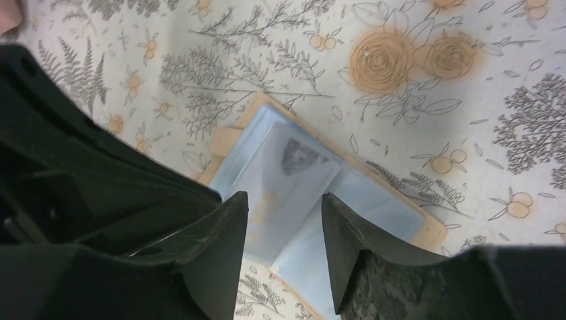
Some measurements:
Check whether the distance from the camera to the pale card at x=294, y=170 is below 30 centimetres.
A) No B) Yes
B
Depth-wise, pixel x=360, y=48 or pixel x=352, y=254: which comes first?
A) pixel x=360, y=48 B) pixel x=352, y=254
B
Determine whether pixel x=177, y=239 is positioned at a distance of less than 4 centimetres from the camera.
A) Yes B) No
B
